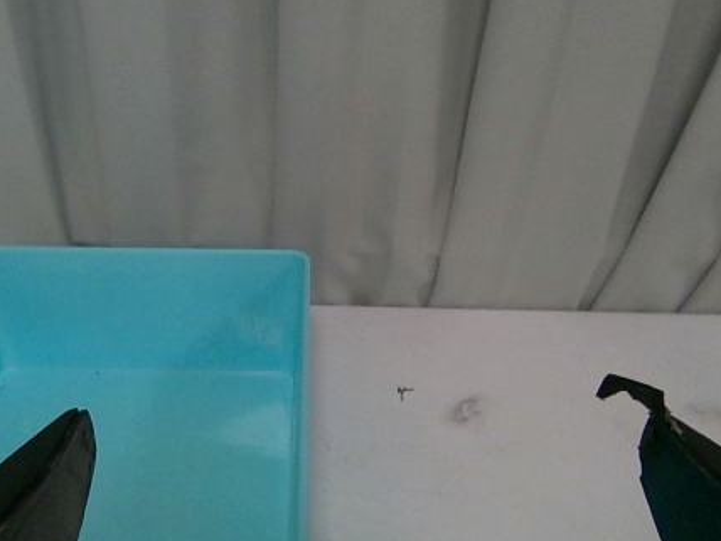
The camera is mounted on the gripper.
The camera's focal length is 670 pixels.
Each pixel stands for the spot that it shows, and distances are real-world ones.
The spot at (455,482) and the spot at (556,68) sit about 10.9 inches from each other.
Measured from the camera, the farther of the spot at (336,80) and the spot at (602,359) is the spot at (602,359).
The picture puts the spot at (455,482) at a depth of 17.1 inches.
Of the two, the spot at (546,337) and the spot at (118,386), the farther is the spot at (546,337).
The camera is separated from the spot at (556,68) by 18.0 inches.
